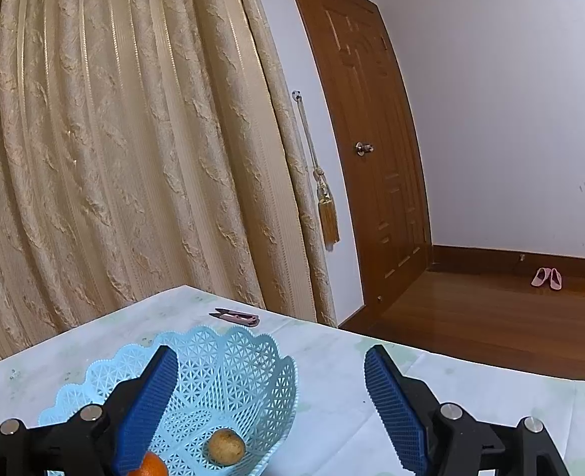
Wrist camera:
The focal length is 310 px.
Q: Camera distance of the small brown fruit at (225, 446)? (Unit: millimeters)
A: 165 millimeters
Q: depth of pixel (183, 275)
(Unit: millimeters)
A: 830 millimeters
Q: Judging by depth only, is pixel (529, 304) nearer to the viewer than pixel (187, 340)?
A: no
